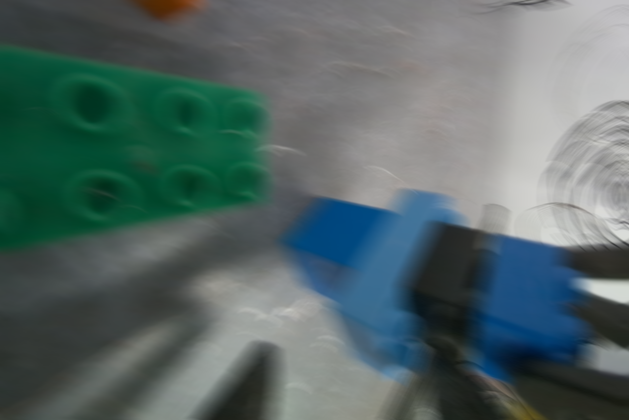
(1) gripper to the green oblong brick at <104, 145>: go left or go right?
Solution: left
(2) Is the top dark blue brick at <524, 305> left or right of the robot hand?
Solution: right
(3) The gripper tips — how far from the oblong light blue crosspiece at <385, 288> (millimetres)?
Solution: approximately 26 mm
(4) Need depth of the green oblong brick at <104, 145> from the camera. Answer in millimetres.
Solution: approximately 55 mm
